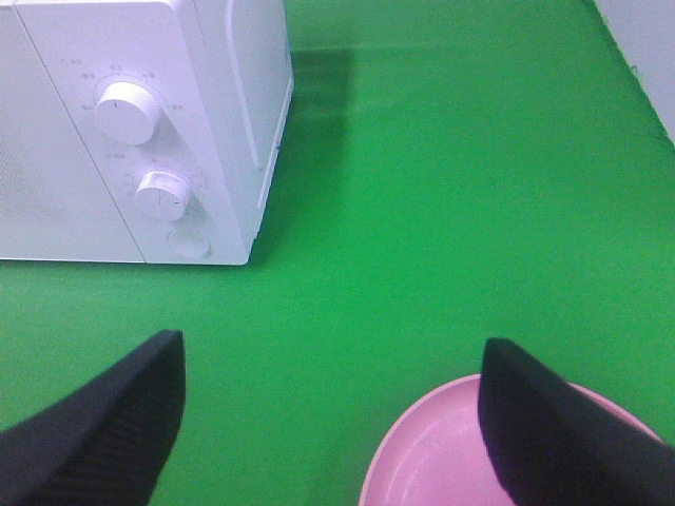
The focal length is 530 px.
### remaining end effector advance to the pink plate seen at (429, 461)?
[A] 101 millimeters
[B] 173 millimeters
[B]

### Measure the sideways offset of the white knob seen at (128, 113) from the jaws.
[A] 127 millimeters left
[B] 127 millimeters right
[A]

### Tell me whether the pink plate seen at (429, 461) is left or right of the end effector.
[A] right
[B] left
[A]

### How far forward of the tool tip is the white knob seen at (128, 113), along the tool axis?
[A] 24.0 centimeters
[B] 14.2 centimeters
[A]

